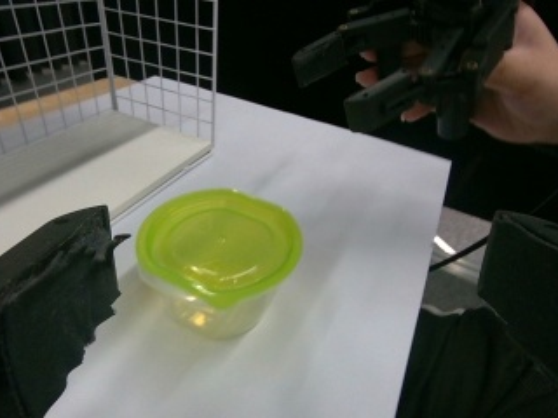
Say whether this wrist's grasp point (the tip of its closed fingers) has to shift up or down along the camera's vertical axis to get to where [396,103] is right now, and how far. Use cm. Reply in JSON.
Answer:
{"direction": "up", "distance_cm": 6.8}

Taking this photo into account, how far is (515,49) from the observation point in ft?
0.79

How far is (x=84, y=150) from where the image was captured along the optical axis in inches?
15.75

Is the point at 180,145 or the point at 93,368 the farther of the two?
the point at 180,145

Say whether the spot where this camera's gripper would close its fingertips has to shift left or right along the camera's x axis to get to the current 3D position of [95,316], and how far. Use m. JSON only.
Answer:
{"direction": "left", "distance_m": 0.045}

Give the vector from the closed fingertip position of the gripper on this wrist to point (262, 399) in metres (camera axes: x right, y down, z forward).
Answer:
(-0.014, 0.106, 0.111)

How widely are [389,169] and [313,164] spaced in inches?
3.83

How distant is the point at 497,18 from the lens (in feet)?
0.72

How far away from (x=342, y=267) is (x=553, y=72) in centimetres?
19.9

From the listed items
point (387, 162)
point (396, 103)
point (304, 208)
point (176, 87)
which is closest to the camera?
point (396, 103)

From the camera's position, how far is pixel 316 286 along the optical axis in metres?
0.30

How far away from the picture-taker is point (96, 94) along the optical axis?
0.57 m

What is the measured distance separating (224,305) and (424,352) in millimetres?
271

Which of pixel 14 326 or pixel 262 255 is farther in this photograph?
pixel 262 255

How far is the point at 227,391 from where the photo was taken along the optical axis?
0.23 meters

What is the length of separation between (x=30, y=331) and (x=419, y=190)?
43.9cm

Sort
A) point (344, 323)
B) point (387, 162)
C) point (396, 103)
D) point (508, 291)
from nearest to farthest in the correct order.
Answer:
point (508, 291) < point (396, 103) < point (344, 323) < point (387, 162)

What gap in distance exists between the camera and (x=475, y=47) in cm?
21.6

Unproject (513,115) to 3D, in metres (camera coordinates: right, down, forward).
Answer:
(0.169, -0.068, 0.280)

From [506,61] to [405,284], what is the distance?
178mm

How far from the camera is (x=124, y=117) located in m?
0.48

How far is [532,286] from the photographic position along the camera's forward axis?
79 mm

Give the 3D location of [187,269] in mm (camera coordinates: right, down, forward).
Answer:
(-56, 36, 226)

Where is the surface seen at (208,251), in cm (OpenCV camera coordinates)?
(-4.6, 2.7, 24.2)

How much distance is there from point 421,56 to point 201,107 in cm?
36.6

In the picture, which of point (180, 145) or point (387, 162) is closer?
point (180, 145)

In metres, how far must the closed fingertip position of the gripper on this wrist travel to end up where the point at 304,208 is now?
0.28
